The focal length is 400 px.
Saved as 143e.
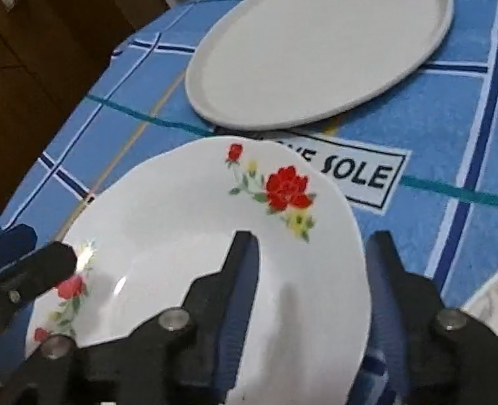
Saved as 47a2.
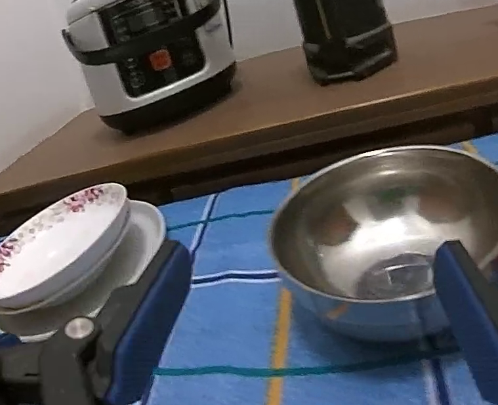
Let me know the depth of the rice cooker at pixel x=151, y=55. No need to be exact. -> The rice cooker at pixel x=151, y=55 sits about 17 inches away.
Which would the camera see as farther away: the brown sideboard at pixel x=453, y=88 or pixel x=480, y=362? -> The brown sideboard at pixel x=453, y=88, by depth.
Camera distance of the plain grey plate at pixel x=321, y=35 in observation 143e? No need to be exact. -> 10 inches or so.
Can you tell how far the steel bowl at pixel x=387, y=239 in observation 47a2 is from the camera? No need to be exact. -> Roughly 9 inches from the viewpoint.
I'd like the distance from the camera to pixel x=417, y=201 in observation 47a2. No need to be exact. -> Looks like 9 inches.
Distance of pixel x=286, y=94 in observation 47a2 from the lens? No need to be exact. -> 18 inches, roughly.
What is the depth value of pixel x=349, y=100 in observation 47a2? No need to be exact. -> I'd say 15 inches.
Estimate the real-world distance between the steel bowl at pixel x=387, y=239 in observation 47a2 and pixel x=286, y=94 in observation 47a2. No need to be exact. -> I get 11 inches.
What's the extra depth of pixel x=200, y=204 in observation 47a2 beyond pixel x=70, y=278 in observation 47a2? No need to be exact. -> Pixel x=200, y=204 in observation 47a2 is farther by 5 inches.
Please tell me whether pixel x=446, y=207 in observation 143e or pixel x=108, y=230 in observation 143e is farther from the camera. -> Pixel x=108, y=230 in observation 143e is the more distant one.
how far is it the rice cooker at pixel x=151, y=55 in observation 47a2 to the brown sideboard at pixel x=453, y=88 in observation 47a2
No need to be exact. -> About 13 inches apart.
